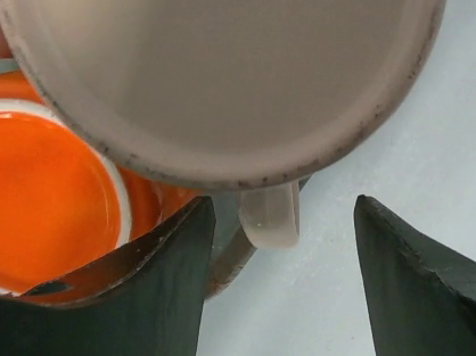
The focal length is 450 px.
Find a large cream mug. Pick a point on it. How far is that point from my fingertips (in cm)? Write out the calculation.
Where the fingertips would meet: pixel (282, 205), depth ≈ 14.9 cm
Large cream mug: pixel (224, 32), depth ≈ 7.9 cm
Ahead = object depth - fingertip depth = 7.9 - 14.9 = -7.0 cm
Right of the fingertips ≈ -1.0 cm
Down from the fingertips ≈ -3.9 cm
Total distance = √(ahead² + right² + down²) = √((-7.0)² + (-1.0)² + (-3.9)²) = 8.1 cm
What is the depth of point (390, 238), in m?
0.104
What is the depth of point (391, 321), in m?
0.101
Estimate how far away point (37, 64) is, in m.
0.076
